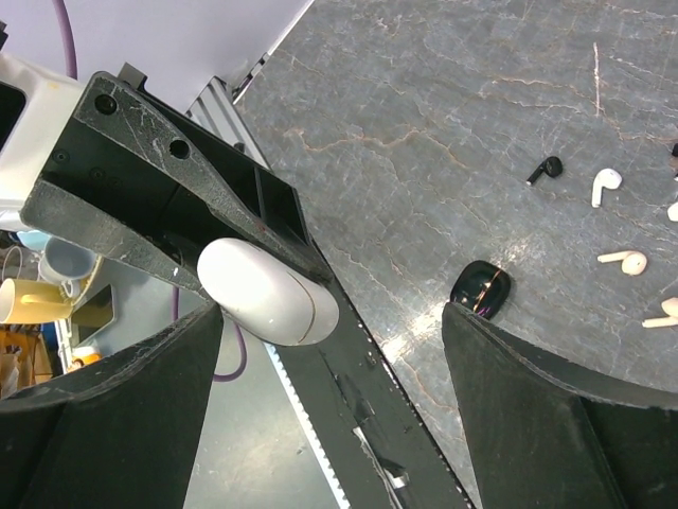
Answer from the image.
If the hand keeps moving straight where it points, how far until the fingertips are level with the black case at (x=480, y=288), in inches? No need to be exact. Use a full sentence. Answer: Projected onto the approach axis, the distance from the fingertips to the black case at (x=480, y=288) comes to 5 in.
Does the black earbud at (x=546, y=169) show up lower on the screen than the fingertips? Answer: No.
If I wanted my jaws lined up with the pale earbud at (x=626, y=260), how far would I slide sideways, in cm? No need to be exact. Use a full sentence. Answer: I need to move sideways to line up with the pale earbud at (x=626, y=260), and the move is 22 cm right.
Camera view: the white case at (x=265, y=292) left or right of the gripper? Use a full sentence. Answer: Measured against the claw, the white case at (x=265, y=292) lies left.
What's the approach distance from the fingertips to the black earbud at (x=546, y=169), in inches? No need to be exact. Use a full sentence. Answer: The forward offset of the black earbud at (x=546, y=169) from the gripper's fingertips along the tool axis is 8 in.
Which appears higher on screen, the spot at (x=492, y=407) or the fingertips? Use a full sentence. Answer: In the photo, the fingertips appear higher than the spot at (x=492, y=407).
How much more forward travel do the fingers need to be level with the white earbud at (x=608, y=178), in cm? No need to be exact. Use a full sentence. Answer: The gripper's remaining advance to be level with the white earbud at (x=608, y=178) is 18 cm.
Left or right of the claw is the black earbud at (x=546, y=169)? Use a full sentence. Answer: To center on the black earbud at (x=546, y=169), the arm must translate right.
